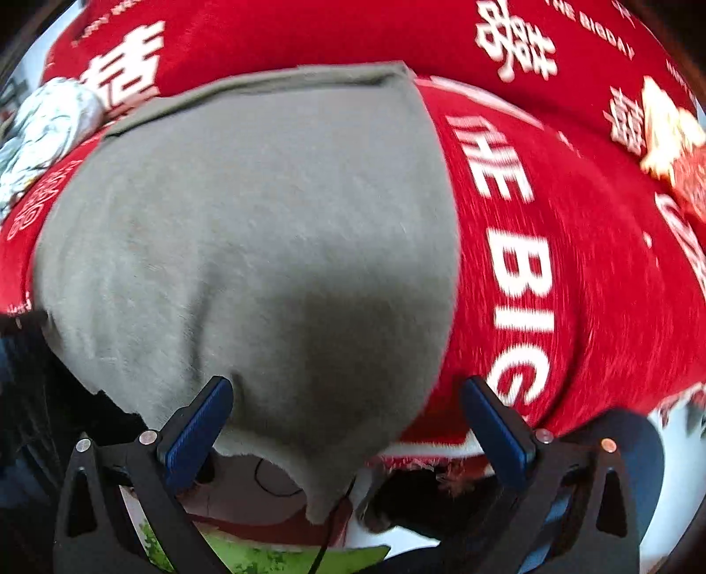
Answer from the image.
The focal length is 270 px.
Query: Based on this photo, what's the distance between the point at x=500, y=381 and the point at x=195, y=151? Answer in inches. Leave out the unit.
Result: 9.3
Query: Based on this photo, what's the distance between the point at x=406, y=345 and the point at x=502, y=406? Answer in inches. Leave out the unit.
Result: 1.8
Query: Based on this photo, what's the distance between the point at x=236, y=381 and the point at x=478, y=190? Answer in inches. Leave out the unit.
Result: 6.2
